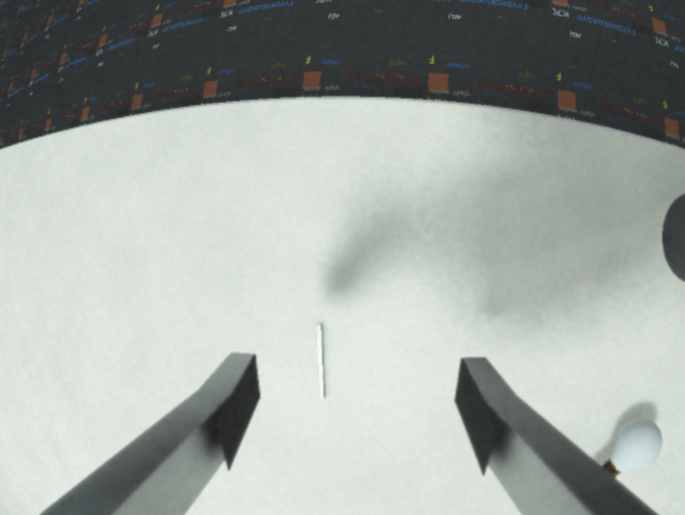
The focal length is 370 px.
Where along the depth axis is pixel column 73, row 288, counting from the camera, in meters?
roughly 0.231 meters
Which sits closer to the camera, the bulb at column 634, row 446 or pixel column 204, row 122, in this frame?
the bulb at column 634, row 446
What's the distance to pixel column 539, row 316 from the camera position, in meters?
roughly 0.151 meters
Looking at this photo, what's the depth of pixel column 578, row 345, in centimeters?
roughly 14.6 centimeters
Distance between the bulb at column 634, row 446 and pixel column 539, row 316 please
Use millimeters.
roughly 84 millimeters
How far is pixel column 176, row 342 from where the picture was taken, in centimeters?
roughly 20.4 centimeters
